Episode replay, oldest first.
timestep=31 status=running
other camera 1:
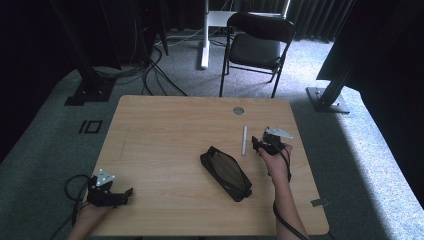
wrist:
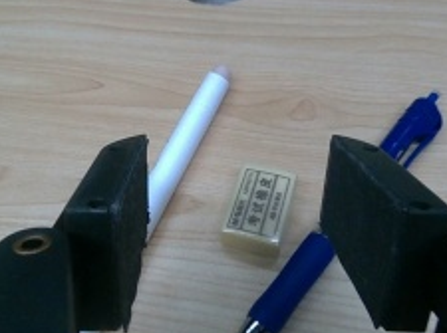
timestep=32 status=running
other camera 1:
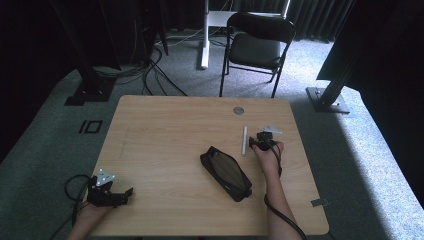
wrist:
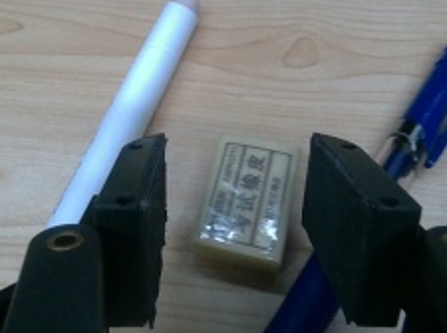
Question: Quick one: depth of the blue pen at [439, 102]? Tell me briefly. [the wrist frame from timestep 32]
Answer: That's 12.1 centimeters.

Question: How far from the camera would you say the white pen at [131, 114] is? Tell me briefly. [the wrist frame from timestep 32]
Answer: Depth: 12.7 centimeters.

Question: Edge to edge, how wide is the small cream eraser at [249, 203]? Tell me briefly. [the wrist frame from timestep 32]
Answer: About 2.0 centimeters.

